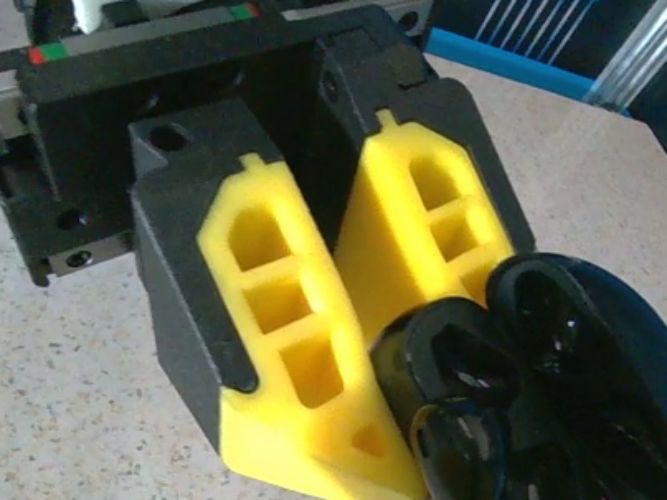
Between point (454, 81) and point (15, 446), the one that comes first in depth is point (454, 81).
The distance from the camera to point (666, 167) exceeds that to point (567, 248) by 19.8 centimetres.
Comparing point (626, 203) and point (344, 368), the more distant object is point (626, 203).
